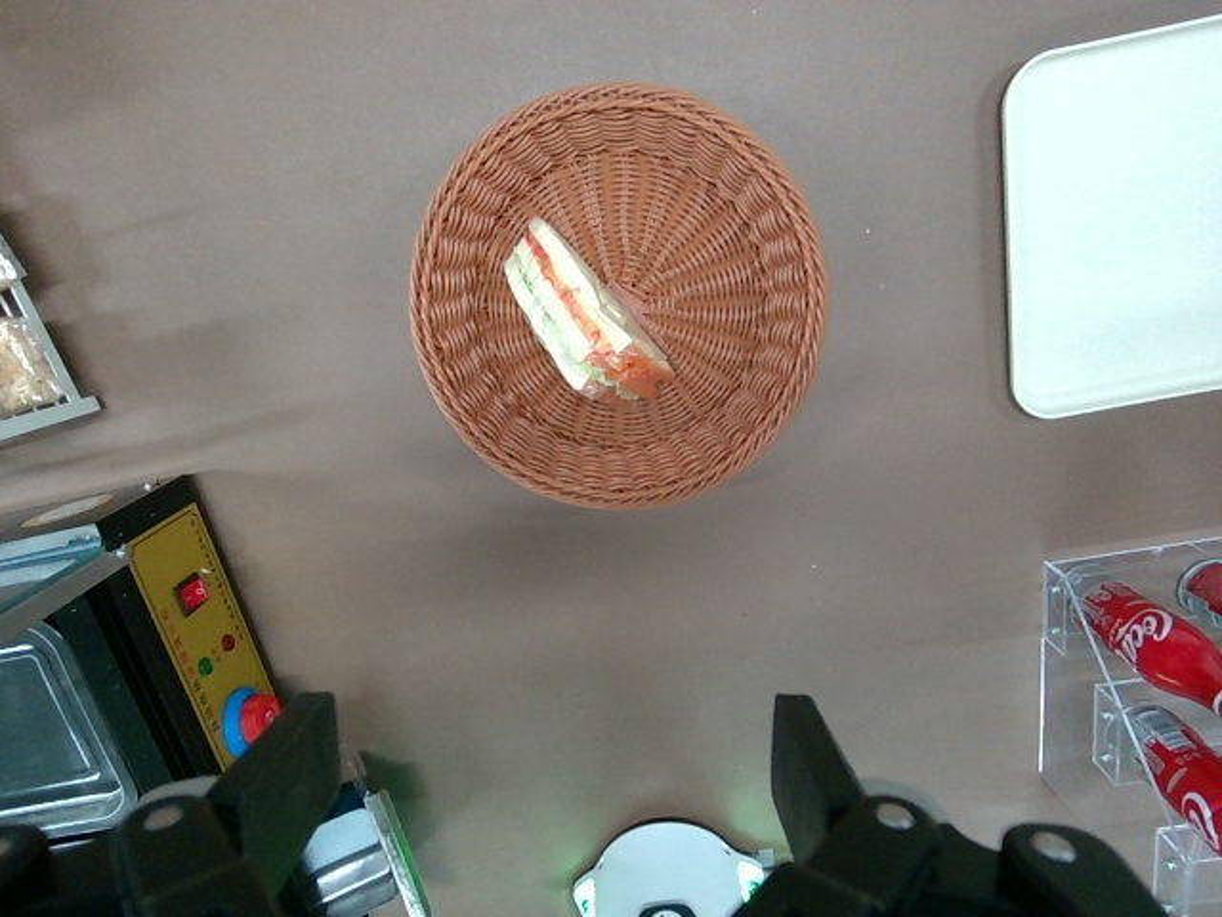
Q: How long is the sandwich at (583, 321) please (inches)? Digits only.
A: 5.6
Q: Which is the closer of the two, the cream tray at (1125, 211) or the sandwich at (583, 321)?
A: sandwich
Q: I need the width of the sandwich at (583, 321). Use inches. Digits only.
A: 2.2
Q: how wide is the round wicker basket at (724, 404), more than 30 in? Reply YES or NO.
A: NO
